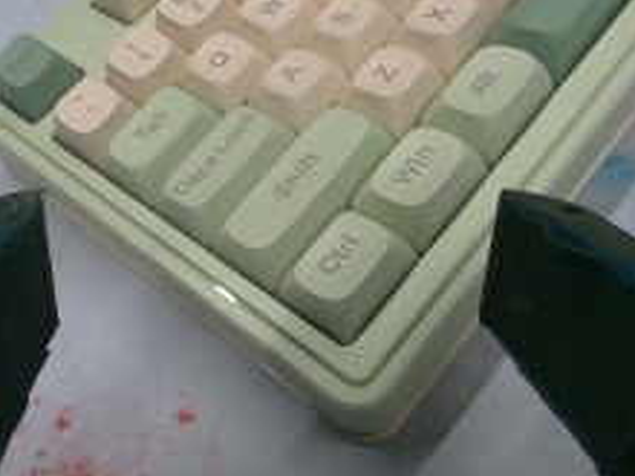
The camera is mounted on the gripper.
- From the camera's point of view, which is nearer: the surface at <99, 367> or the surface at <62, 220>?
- the surface at <99, 367>
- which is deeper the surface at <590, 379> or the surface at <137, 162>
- the surface at <137, 162>
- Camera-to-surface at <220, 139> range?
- 13.8 centimetres
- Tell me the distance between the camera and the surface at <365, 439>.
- 12.6 centimetres
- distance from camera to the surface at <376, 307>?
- 12.0 centimetres
